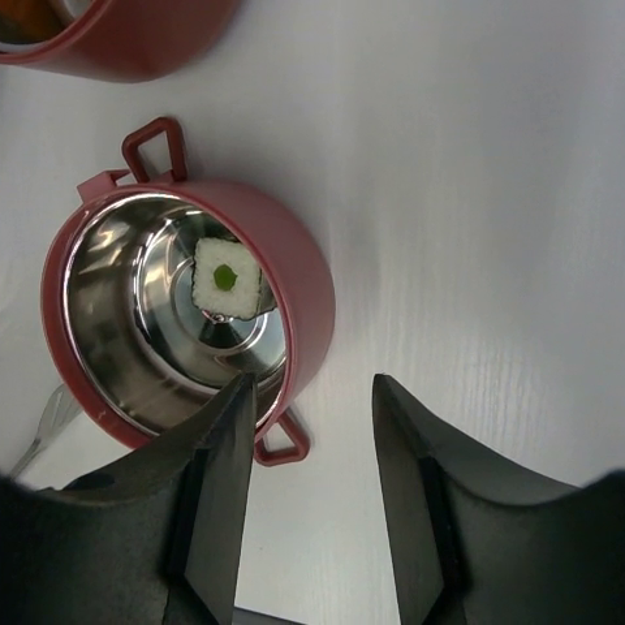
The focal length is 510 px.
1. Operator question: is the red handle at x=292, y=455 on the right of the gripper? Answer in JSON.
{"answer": false}
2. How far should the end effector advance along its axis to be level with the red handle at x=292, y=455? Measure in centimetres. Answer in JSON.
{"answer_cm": 5.9}
